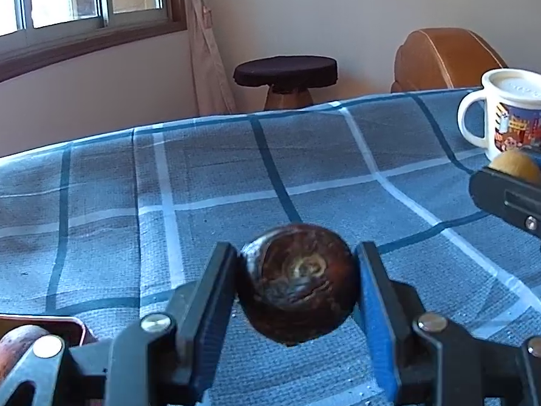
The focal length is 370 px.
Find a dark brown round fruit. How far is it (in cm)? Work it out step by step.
Pixel: (300, 291)
Opposite edges: (239, 301), (357, 263)
Apparent size = sqrt((357 - 239)^2 + (301 - 263)^2) = 124 px
Actual size ≈ 3.8 cm
Depth = focal length * actual size / apparent size = 370 * 3.8 / 124 = 11.3 cm
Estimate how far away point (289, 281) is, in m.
0.106
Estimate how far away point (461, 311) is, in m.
0.204
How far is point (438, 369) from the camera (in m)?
0.063
